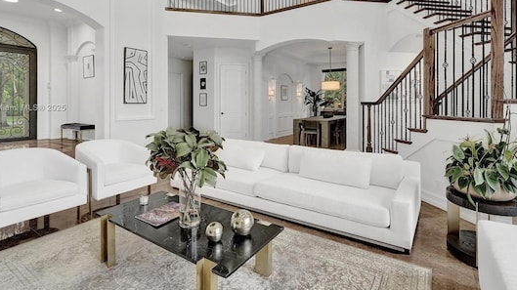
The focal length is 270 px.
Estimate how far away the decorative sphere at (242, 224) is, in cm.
183.1
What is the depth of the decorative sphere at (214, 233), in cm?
175.3
